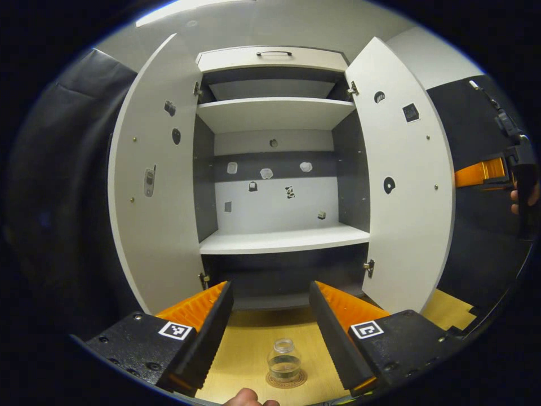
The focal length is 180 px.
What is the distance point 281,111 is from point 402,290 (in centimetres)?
63.9

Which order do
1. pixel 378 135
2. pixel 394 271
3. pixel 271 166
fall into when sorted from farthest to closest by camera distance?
pixel 271 166 > pixel 378 135 > pixel 394 271

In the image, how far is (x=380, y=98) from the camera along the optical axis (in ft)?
0.961

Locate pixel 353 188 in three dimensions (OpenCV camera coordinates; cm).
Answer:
(27.5, -5.5, 55.5)

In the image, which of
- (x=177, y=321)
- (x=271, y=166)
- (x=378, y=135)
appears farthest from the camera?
(x=271, y=166)

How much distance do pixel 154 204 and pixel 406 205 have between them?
1.492 feet

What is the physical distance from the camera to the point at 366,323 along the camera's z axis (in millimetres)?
65

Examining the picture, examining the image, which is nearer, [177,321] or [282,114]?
[177,321]

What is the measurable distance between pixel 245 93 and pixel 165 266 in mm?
715

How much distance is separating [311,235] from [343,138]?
405 millimetres

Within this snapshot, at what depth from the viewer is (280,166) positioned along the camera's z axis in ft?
2.247

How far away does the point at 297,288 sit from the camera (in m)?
0.507

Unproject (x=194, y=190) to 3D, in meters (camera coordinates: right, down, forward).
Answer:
(-0.203, -0.039, 0.447)

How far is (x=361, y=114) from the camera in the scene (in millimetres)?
402

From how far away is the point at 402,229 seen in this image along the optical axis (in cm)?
29.2

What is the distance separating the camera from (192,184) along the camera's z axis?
41.1 centimetres

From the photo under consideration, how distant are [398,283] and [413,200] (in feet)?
0.674

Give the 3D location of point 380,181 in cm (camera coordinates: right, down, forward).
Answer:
(26.4, -5.8, 37.3)

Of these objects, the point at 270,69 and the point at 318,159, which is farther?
the point at 318,159

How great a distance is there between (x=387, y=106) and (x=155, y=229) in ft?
1.732

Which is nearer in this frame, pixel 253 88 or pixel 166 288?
pixel 166 288

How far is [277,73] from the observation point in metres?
0.447

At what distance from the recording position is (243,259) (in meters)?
0.669
